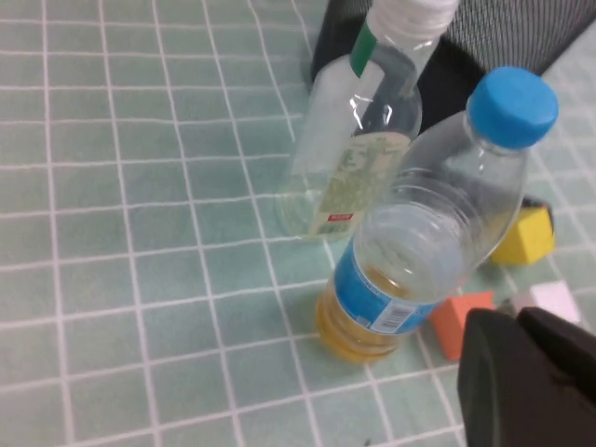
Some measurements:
**Question:** Distance between the small white cube seen at [554, 300] and the ribbed white cap seen at [413, 17] please
Roughly is fine.
**Answer:** Just about 259 millimetres.

**Question:** How do the yellow cube seen at [526, 237] and pixel [358, 97] compare, which is closer to the camera?
**Answer:** Pixel [358, 97], by the look of it.

**Question:** Is pixel [525, 209] farther from the camera than the ribbed white cap seen at [413, 17]? Reply YES or NO.
**Answer:** YES

**Question:** Farther one, pixel [321, 142] or the small white cube seen at [554, 300]?
**Answer:** Looks like the small white cube seen at [554, 300].

